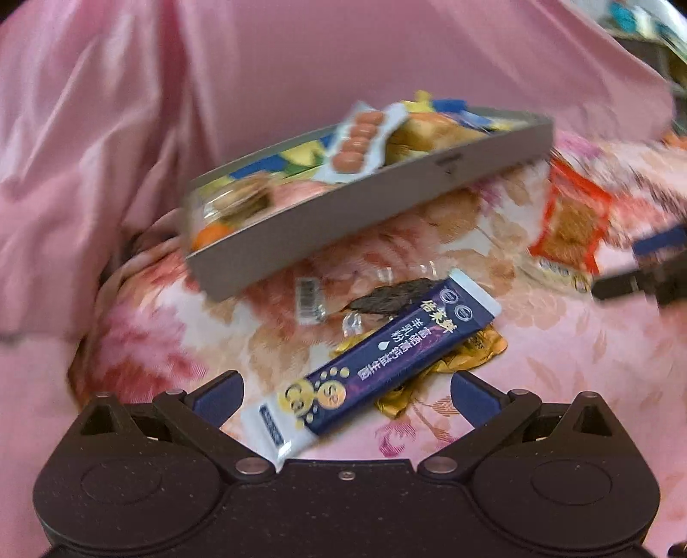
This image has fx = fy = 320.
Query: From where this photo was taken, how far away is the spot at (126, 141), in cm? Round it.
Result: 26 centimeters
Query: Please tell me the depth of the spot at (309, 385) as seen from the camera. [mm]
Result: 180 millimeters
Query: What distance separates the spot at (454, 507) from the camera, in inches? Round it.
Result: 2 inches
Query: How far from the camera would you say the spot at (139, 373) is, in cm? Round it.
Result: 19 centimeters
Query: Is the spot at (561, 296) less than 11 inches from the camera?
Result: yep
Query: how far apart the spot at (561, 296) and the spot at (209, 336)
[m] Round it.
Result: 0.26 meters
